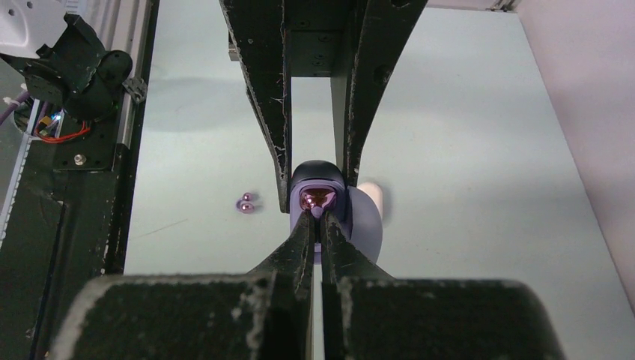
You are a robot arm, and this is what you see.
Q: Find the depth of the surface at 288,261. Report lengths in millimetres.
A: About 87 millimetres.
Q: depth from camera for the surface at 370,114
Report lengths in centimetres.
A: Close to 14.5 centimetres.
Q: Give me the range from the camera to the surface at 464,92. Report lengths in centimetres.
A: Roughly 57.5 centimetres from the viewpoint.
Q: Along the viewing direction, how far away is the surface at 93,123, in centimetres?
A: I'd estimate 44.7 centimetres.
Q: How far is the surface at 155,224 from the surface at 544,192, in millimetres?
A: ~595 millimetres
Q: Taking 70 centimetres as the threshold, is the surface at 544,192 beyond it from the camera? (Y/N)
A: N.
